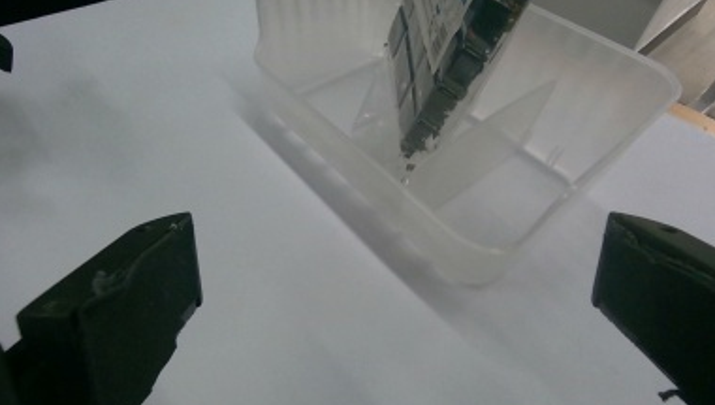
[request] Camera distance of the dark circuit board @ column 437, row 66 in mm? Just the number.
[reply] 218
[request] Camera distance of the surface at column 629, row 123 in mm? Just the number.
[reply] 235
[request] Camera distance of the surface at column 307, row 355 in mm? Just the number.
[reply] 208
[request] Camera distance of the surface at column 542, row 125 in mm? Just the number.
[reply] 284
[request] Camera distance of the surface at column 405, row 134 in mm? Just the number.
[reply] 255
